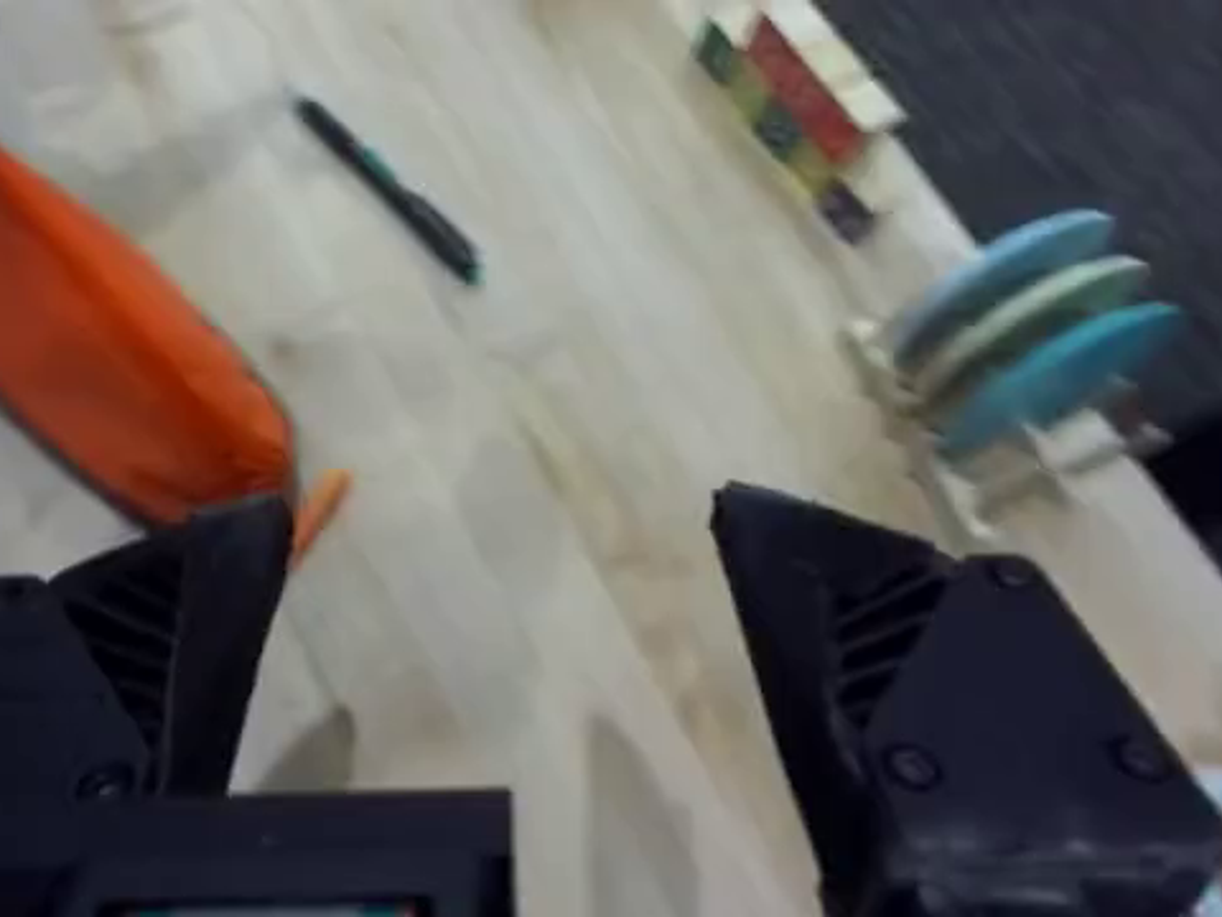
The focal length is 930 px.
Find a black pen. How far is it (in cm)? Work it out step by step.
Location: (421, 217)
Opposite edges: (301, 98), (478, 274)
Span in the image = √((478 - 301)² + (274 - 98)²) = 250 px
Physical span ≈ 13.3 cm
Distance from the camera = focal length × physical span / span in the image = 930 × 13.3 / 250 = 49.5 cm
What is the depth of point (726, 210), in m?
0.53
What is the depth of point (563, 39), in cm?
55.1
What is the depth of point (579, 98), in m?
0.54
